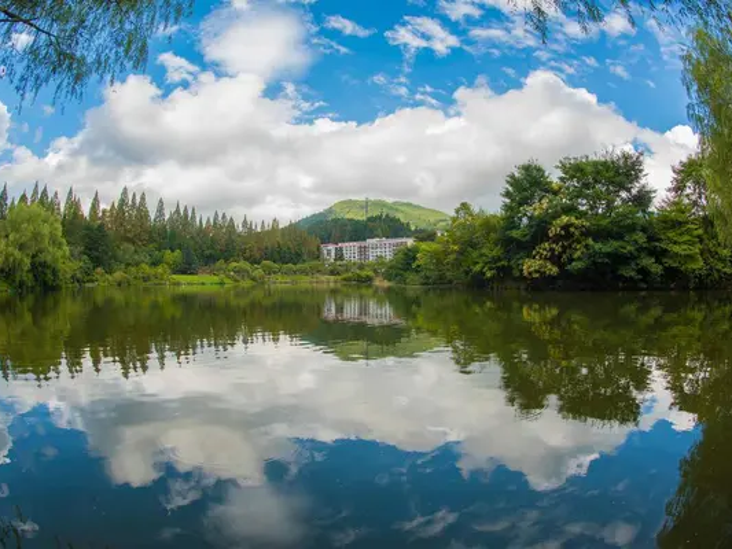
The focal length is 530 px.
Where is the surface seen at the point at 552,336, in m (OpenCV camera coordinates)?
(5.20, 1.74, 15.01)

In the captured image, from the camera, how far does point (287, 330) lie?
58.7 feet

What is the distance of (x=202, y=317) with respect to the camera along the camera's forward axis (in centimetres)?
2300

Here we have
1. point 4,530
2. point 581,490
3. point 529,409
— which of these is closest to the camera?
point 4,530

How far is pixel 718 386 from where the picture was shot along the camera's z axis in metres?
8.80

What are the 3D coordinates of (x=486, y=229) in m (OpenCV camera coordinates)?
(11.84, -4.38, 52.72)

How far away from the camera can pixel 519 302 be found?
30.5m

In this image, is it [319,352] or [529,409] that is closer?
[529,409]

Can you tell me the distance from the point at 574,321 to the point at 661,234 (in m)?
26.6

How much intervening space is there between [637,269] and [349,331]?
3143cm

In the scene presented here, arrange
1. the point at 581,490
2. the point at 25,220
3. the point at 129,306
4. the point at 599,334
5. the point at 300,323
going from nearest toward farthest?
the point at 581,490 < the point at 599,334 < the point at 300,323 < the point at 129,306 < the point at 25,220

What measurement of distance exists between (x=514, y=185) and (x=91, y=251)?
197ft

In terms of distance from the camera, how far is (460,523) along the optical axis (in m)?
4.29

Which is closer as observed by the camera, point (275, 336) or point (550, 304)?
point (275, 336)

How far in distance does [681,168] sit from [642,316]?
28.6 metres

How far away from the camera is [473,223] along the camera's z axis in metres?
54.3

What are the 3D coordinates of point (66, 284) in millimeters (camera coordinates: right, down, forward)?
(-35363, 1216, 62088)

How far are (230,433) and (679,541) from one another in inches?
184

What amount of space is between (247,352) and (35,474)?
778 centimetres

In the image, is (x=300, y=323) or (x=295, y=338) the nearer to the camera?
(x=295, y=338)

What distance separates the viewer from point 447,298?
36.8 m

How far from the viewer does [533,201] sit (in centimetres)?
4543

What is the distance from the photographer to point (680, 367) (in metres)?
10.5
